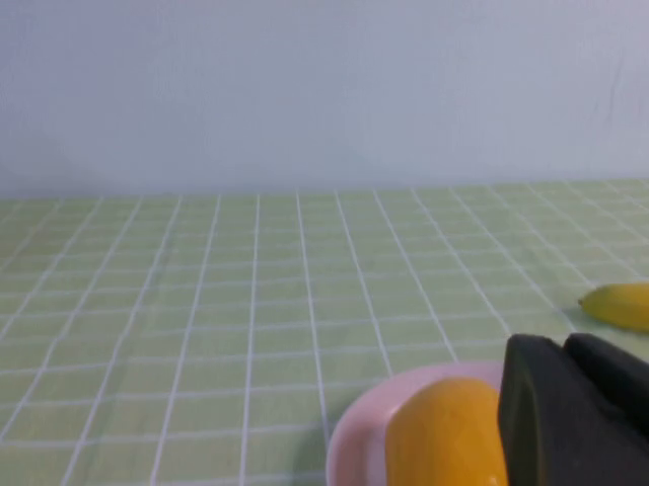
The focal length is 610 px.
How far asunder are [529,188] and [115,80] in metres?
0.516

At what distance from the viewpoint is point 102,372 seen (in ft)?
1.408

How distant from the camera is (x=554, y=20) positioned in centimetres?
70.8

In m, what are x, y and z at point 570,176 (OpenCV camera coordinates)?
(0.322, -0.097, 0.796)

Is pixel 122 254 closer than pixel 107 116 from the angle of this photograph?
Yes

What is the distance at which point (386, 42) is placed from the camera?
0.703 meters

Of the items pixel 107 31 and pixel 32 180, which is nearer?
pixel 107 31

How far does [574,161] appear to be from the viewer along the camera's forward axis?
0.791 m

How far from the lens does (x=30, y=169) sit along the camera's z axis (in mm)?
747

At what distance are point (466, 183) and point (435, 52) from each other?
0.570 feet

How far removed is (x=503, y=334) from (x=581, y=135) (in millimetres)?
423

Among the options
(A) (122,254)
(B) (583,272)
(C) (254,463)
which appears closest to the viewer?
(C) (254,463)

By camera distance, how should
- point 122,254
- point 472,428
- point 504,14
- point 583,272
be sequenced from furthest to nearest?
point 504,14, point 122,254, point 583,272, point 472,428

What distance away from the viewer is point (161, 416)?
1.253 feet

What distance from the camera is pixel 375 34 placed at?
0.698 m

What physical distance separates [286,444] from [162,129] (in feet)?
1.595

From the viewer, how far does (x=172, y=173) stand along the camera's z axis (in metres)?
0.760

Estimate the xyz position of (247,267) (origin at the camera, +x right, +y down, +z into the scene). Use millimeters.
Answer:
(-69, 16, 582)

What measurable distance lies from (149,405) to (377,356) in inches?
6.21

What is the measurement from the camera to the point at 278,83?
2.346 feet

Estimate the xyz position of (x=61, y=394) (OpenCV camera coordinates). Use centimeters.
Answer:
(-17.1, 9.5, 40.7)

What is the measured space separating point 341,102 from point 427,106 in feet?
0.345

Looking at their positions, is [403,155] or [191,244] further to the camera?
[403,155]
